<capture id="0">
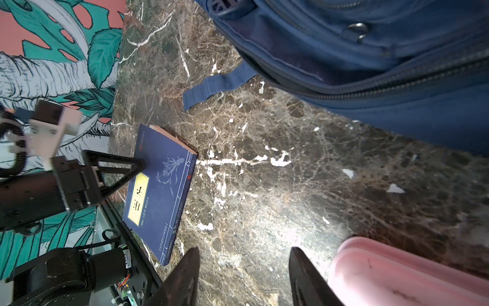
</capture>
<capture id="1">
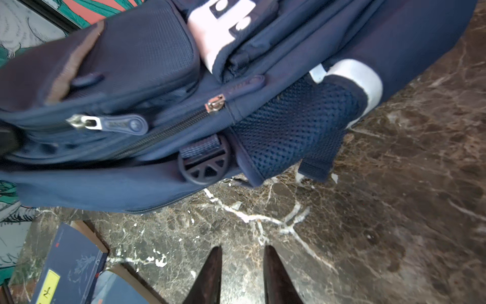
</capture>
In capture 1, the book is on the left.
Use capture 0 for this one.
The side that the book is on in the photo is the left.
